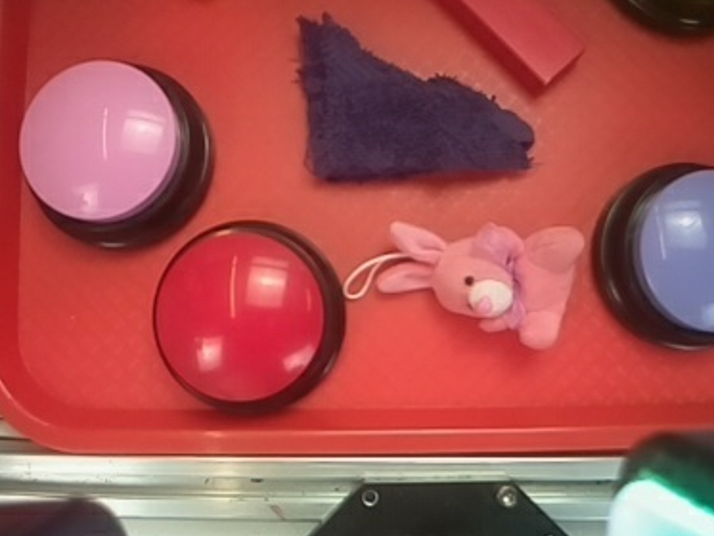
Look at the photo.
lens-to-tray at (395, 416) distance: 28.5 cm.
